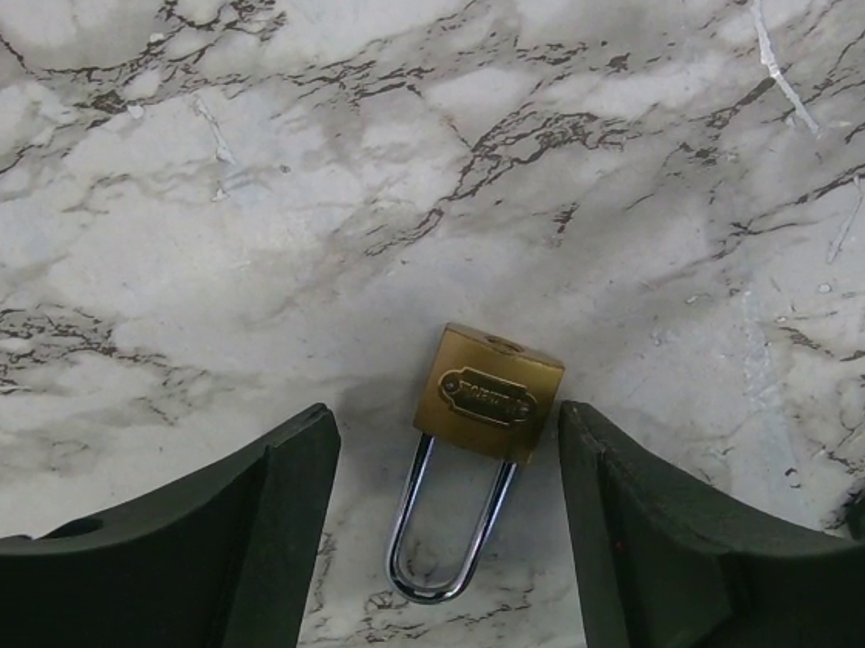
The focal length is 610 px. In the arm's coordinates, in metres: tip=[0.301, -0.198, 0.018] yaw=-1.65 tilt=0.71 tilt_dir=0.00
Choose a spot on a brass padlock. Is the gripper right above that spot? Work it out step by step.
Brass padlock: pixel (489, 395)
Spot straight below the gripper: (446, 416)
Offset right in the image ~ 0.011 m
Offset up in the image ~ 0.007 m
Image right, in the arm's axes = (cos(yaw), sin(yaw)) = (cos(-1.65), sin(-1.65)) = (-0.079, -0.997)
Image up, in the arm's axes = (-sin(yaw), cos(yaw)) = (0.997, -0.079)
Move = offset right * image right + offset up * image up = 0.011 * (-0.079, -0.997) + 0.007 * (0.997, -0.079) = (0.006, -0.012) m
New position = tip + move = (0.301, -0.198) + (0.006, -0.012) = (0.307, -0.210) m
Distance to move = sqrt(0.006**2 + (-0.012)**2) = 0.013 m
Lined up (within 0.02 m)? 0.013 < 0.02, so yes
